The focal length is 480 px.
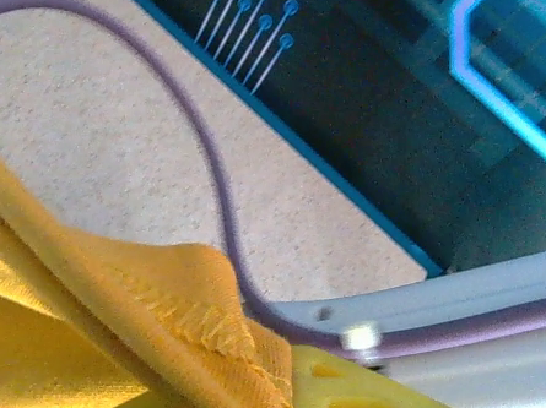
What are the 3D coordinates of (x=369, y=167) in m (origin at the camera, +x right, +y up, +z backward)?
(0.129, 0.049, -0.634)

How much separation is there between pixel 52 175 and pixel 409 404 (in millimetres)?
440

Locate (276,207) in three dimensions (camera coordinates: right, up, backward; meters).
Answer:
(0.004, -0.004, -0.560)

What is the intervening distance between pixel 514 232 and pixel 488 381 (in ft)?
1.678

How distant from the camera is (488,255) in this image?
1.998ft

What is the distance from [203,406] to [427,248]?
0.628 m

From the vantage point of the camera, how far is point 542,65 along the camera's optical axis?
0.473 m

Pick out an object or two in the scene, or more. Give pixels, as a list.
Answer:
- t-shirt [11, 358]
- purple cable [200, 124]

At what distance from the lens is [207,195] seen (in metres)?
0.520

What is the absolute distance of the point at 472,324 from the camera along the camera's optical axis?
0.131 metres

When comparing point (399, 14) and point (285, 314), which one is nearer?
point (285, 314)

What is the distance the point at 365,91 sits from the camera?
1.913ft

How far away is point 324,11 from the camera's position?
0.558 m

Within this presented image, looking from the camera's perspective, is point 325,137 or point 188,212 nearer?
point 188,212

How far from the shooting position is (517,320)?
5.02 inches

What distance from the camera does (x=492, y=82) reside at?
0.505 metres

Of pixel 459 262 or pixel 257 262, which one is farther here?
pixel 459 262

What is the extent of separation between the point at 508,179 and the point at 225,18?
1.347 ft
